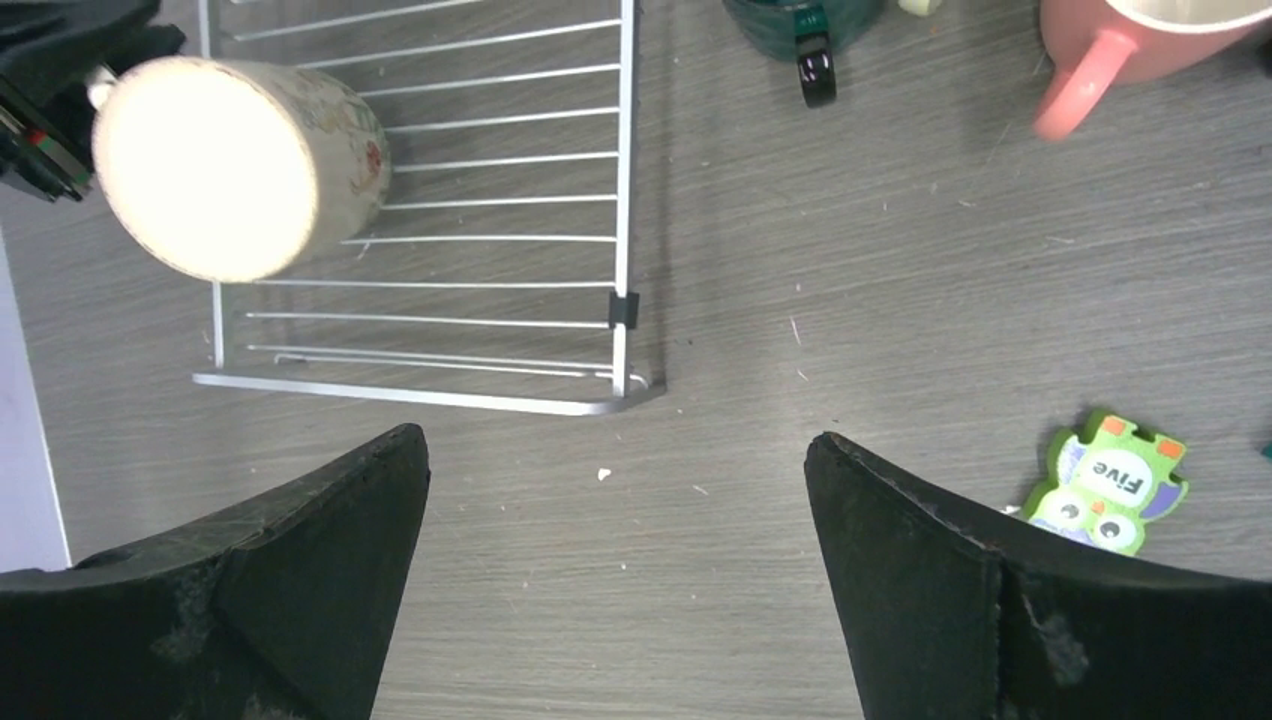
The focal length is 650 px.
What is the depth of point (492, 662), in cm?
47.5
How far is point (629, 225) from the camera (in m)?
0.334
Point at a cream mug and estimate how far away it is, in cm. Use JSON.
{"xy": [240, 146], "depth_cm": 28.9}
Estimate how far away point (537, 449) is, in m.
0.444
